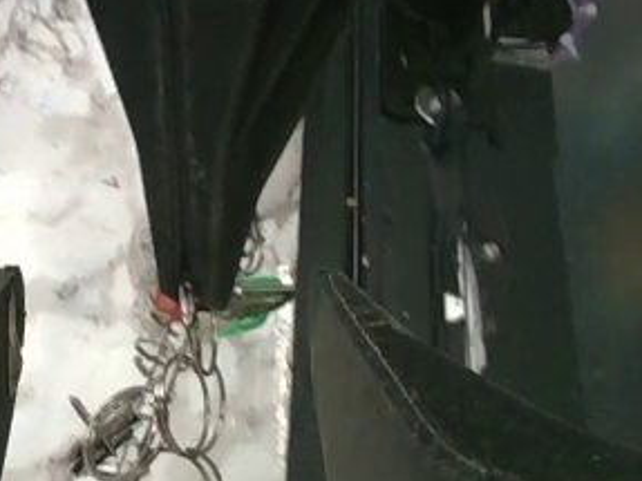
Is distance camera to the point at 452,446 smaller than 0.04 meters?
No.
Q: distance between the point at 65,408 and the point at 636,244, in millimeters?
About 350 millimeters, straight-line.
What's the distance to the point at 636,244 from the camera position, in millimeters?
Roughly 559 millimeters from the viewpoint.
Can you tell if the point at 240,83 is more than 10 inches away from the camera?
No.
